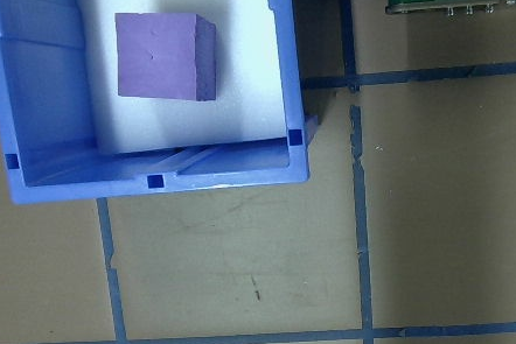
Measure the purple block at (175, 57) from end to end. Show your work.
True span ~ 7.2 cm
Edge pixels: (118, 57), (214, 57)
Span in the image = 214 - 118 = 96 px
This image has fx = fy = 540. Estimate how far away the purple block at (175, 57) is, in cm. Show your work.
Distance from the camera = focal length * true span / span in the image = 540 * 7.2 / 96 = 40.5 cm
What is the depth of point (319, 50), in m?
0.470
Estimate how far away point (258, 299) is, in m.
0.517
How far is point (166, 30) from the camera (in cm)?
38.5
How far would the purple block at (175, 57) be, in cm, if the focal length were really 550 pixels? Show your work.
Distance from the camera = focal length * true span / span in the image = 550 * 7.2 / 96 = 41.2 cm
